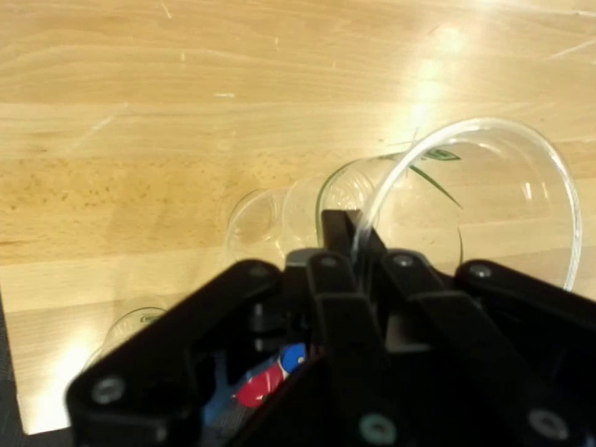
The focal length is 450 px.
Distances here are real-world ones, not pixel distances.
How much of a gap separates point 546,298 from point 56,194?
0.357 meters

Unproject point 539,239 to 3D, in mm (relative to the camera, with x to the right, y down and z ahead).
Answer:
(284, 19, 550)

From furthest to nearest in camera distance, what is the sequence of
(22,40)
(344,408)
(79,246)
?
(79,246), (22,40), (344,408)

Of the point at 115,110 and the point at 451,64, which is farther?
the point at 451,64

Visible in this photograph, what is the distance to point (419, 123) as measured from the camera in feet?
1.480

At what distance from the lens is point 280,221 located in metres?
0.432

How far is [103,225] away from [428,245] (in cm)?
32.9

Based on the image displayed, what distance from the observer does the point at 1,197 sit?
34.6 centimetres

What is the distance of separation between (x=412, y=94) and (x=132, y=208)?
28.1 cm

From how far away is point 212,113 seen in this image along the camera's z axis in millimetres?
382

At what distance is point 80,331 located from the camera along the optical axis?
0.399m

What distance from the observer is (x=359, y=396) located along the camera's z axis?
0.077 meters

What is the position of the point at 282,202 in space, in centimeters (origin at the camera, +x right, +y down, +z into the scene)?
(-1.5, -2.0, 42.7)

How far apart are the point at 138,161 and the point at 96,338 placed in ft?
0.549

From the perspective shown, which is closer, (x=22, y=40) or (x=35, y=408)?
(x=22, y=40)

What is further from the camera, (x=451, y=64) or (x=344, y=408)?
(x=451, y=64)

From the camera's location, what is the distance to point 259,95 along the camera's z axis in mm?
390

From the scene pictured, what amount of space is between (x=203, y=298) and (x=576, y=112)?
21.19 inches

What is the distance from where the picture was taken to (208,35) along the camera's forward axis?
36.3 cm

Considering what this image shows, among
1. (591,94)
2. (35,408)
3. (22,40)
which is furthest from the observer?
(591,94)

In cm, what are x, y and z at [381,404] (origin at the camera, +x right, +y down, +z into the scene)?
(1.4, 3.0, 7.5)

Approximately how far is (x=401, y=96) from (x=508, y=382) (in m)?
0.389

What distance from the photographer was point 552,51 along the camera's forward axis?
0.478m
